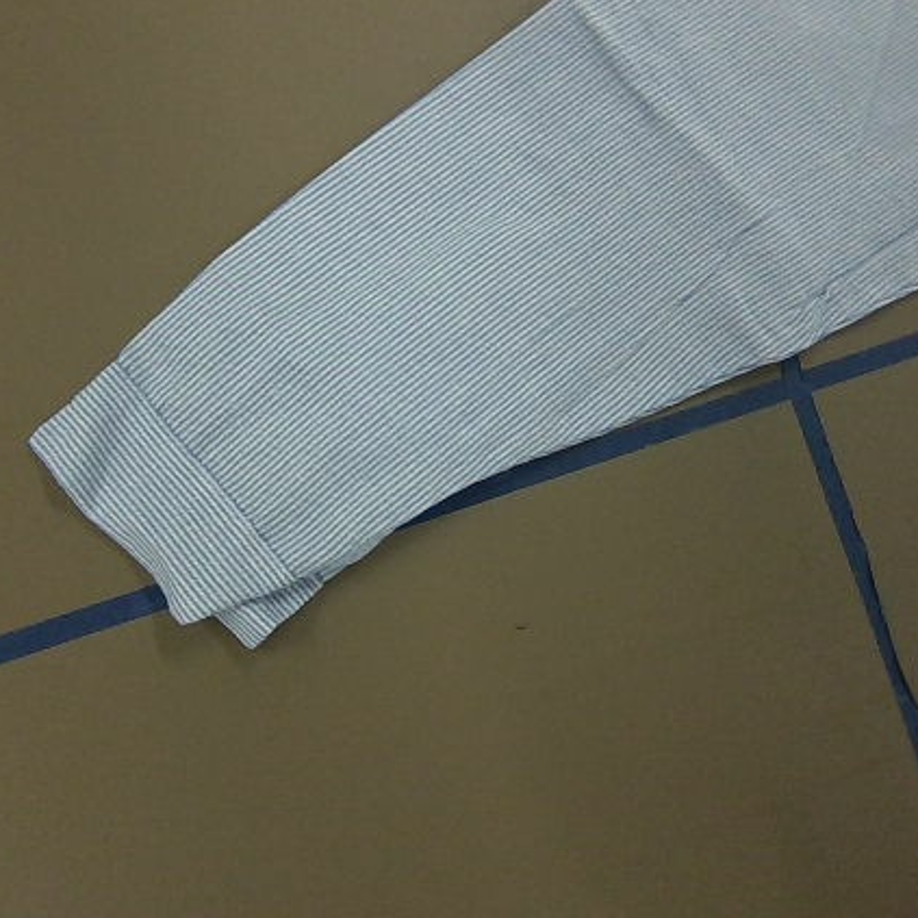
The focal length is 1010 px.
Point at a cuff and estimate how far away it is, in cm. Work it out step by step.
Position in the image: (107, 445)
Opposite edges: (70, 401), (241, 604)
Span in the image = √((241 − 70)² + (604 − 401)²) = 265 px
Actual span ≈ 9.8 cm
Depth = focal length × actual span ÷ span in the image = 1010 × 9.8 ÷ 265 = 37.4 cm
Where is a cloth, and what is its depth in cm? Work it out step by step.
Position in the image: (801, 105)
Opposite edges: (504, 36), (666, 404)
Span in the image = √((666 − 504)² + (404 − 36)²) = 402 px
Actual span ≈ 16.6 cm
Depth = focal length × actual span ÷ span in the image = 1010 × 16.6 ÷ 402 = 41.7 cm
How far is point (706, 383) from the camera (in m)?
0.416
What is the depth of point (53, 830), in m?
0.359
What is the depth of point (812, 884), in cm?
40.1
